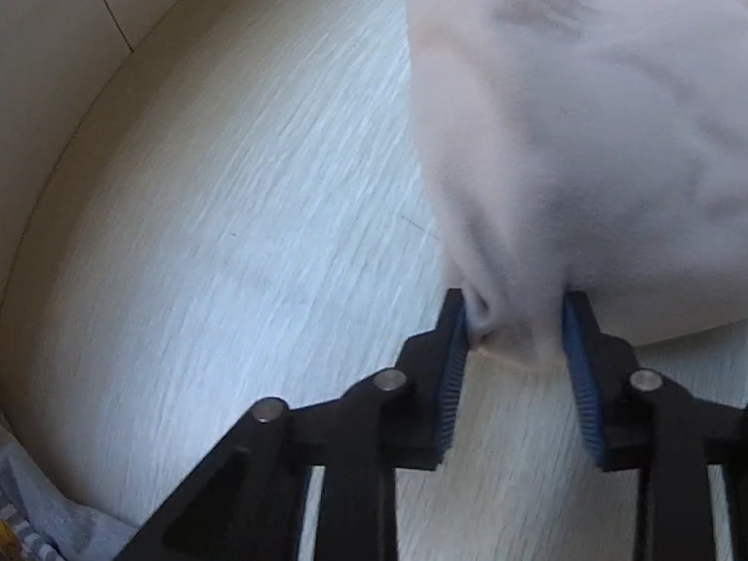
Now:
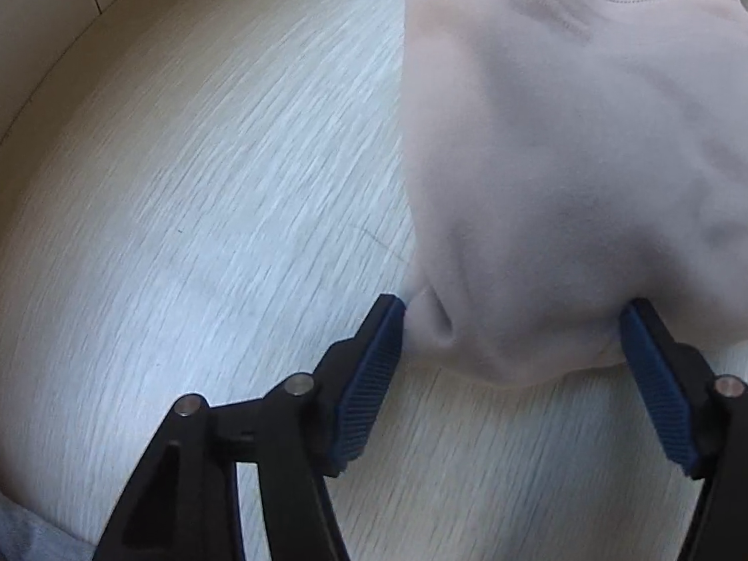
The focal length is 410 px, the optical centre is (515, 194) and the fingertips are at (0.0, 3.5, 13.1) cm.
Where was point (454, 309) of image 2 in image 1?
[488, 296]
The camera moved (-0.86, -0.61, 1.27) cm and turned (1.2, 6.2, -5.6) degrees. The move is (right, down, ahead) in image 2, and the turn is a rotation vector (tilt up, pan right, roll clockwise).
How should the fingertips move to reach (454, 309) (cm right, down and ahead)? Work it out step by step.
Same point in image 1: (488, 296)
Lens distortion: too large to triangulate
Depth by eye ~ 11.2 cm
Right of the camera = (x - centre x) * depth / focal length = (454 - 515) * 11.2 / 410 = -1.7 cm
Down from the camera = (y - centre y) * depth / focal length = (309 - 194) * 11.2 / 410 = 3.1 cm
From the fingertips = (right, down, depth) - fingertips = (-1.7, 3.1, 11.2) - (0.0, 3.5, 13.1) = (-1.7, -0.4, -1.9) cm
Between the fingers? yes
